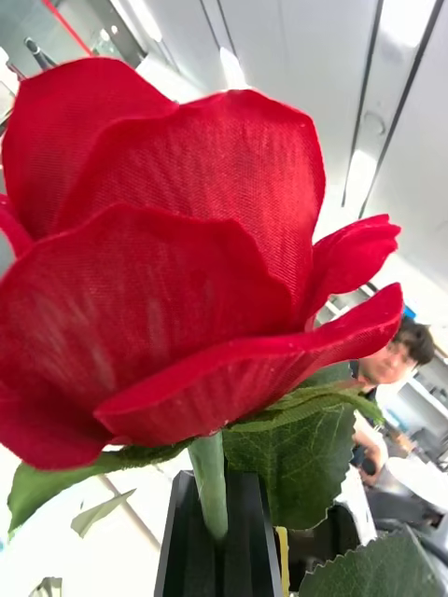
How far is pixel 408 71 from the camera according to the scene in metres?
2.71

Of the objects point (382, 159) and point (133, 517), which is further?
point (382, 159)

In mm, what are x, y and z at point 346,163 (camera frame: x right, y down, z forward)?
(1604, -1741, 4684)

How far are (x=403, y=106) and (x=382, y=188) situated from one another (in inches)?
59.94

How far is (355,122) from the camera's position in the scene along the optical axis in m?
3.79

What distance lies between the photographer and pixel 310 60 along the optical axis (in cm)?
351.4

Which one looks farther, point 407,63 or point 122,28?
point 122,28

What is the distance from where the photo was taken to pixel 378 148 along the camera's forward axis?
152.03 inches

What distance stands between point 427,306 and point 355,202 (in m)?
1.87

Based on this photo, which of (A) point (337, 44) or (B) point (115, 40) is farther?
(B) point (115, 40)

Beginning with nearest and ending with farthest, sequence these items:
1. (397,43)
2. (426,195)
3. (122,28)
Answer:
(397,43) → (426,195) → (122,28)

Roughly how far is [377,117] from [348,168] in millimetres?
1339

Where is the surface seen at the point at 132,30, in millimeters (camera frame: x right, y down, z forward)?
(-1577, -4724, 6354)

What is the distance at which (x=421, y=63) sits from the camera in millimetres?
2563

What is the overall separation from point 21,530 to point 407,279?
232.58 inches

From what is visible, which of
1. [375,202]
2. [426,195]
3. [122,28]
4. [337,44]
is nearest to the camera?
[337,44]

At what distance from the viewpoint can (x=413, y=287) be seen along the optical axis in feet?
17.80

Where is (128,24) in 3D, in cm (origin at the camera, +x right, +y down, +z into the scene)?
(-161.6, -474.4, 624.9)

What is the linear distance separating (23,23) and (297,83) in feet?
14.13

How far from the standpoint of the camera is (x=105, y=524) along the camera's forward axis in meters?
0.48

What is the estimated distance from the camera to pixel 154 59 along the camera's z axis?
6.51 meters

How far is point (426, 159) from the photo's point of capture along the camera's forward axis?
11.170 feet

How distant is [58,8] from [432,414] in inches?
320.67
